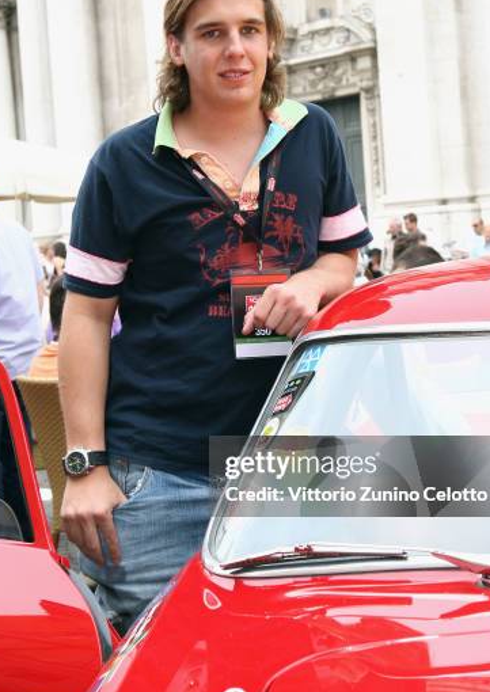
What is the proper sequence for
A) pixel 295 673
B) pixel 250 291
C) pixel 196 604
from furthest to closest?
pixel 250 291 > pixel 196 604 > pixel 295 673

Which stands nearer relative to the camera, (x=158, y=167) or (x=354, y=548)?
(x=354, y=548)

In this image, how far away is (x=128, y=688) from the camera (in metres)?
2.25

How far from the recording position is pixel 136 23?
89.1ft

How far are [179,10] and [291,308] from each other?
827mm

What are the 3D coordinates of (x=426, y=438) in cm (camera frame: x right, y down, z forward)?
(38, 20, 270)

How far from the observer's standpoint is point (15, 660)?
2.86 meters

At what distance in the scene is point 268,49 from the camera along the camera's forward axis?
3356 mm

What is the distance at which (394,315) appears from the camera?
2.84m

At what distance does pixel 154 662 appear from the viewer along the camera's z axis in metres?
2.30

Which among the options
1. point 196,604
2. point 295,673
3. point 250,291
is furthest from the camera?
point 250,291

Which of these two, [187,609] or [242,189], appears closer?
[187,609]

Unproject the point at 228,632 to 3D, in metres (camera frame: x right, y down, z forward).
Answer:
(-0.03, 0.51, 2.27)

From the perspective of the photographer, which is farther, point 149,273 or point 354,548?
point 149,273

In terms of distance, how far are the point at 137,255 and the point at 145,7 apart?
73.1ft

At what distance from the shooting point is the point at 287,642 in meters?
2.17

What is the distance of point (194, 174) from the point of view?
323 centimetres

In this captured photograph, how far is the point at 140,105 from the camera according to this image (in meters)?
27.0

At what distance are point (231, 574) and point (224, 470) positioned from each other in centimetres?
70

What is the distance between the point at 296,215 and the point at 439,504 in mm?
989

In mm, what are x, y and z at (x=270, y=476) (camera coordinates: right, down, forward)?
(55, 279, 2718)

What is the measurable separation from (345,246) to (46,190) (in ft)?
30.3

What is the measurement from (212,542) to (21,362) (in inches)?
171
